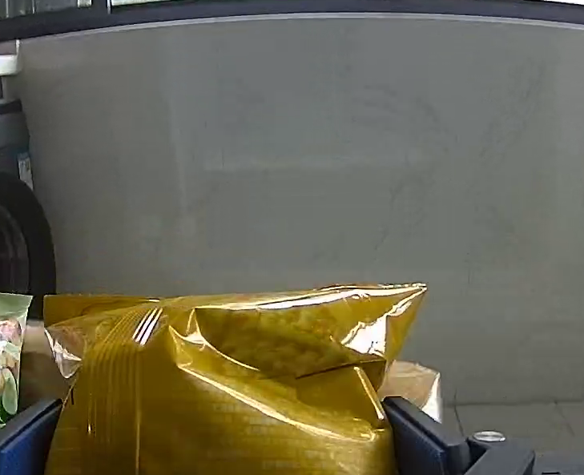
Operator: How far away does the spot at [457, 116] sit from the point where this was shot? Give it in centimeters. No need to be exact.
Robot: around 133 centimeters
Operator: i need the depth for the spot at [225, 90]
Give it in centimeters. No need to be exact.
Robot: around 136 centimeters
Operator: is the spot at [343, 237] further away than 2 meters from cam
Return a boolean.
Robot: false
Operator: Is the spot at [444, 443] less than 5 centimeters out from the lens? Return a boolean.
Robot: false
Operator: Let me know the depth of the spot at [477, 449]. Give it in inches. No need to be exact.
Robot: around 4 inches
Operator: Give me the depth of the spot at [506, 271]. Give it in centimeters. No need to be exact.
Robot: around 142 centimeters
